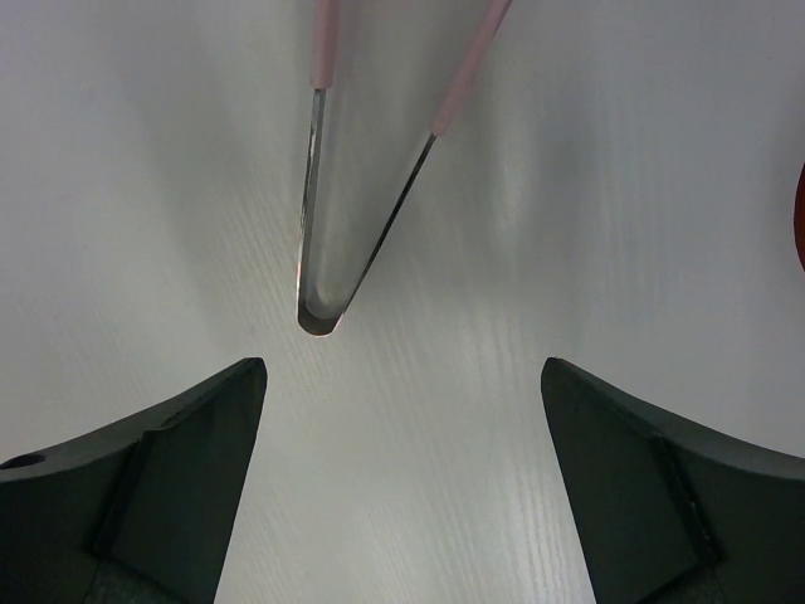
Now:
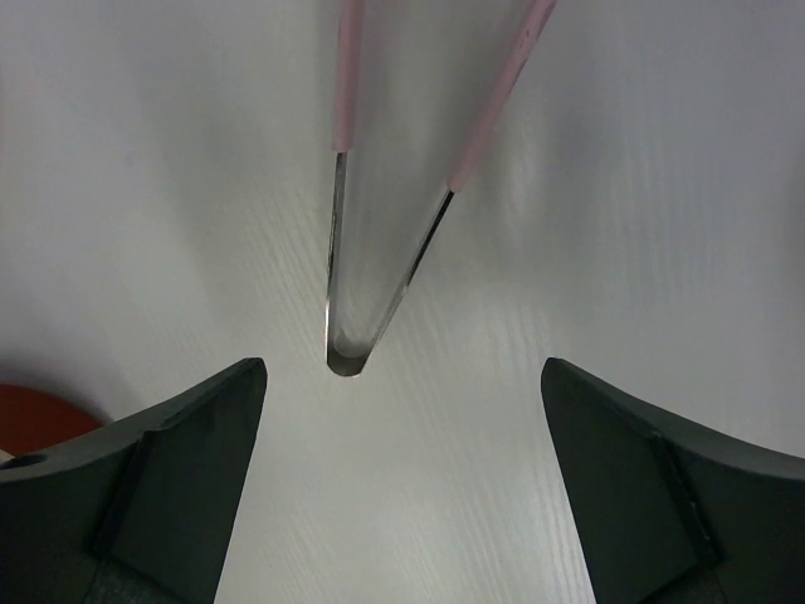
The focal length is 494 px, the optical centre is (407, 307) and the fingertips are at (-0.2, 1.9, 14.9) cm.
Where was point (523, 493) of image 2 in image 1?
[503, 489]
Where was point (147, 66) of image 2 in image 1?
out of view
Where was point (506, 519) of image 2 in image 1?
[485, 514]
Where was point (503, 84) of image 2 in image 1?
[490, 25]
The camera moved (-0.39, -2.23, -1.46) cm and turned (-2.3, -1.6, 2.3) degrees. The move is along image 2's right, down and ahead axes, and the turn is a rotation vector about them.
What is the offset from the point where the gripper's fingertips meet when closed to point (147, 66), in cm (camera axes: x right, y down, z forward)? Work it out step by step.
Match in image 1: out of view, so can't triangulate
Depth ≈ 16.3 cm
Right of the camera ≈ -8.7 cm
Down from the camera ≈ -8.1 cm
From the fingertips = (right, down, depth) - fingertips = (-8.7, -8.1, 16.3) - (-0.2, 1.9, 14.9) = (-8.5, -10.0, 1.4) cm
Would closing now pinch that exact spot? no
